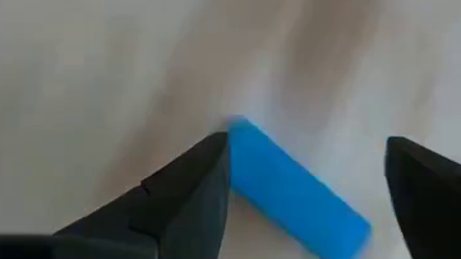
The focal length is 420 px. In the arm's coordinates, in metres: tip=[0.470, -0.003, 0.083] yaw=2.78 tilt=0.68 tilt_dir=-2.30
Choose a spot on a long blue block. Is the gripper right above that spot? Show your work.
Long blue block: at (294, 194)
Where the gripper would land: (253, 169)
Gap right in the image ≈ 0.017 m
Gap up in the image ≈ -0.009 m
Image right, in the arm's axes = (cos(yaw), sin(yaw)) = (cos(2.78), sin(2.78)) = (-0.935, 0.354)
Image up, in the arm's axes = (-sin(yaw), cos(yaw)) = (-0.354, -0.935)
Move = gap right · image right + gap up · image up = 0.017 · (-0.935, 0.354) + (-0.009) · (-0.354, -0.935) = (-0.013, 0.014) m
New position = tip + move = (0.470, -0.003) + (-0.013, 0.014) = (0.457, 0.011) m
Distance to move = √((-0.013)² + 0.014²) = 0.019 m
Lined up (within 0.02 m)? 0.019 < 0.02, so yes
